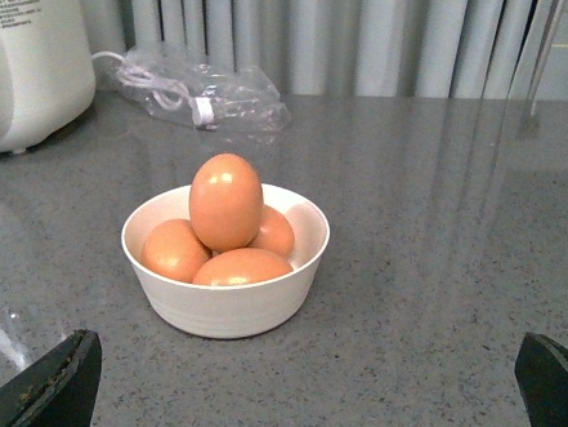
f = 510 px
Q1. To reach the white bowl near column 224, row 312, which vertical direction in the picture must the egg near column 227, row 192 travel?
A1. down

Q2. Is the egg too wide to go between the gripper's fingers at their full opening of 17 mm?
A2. yep

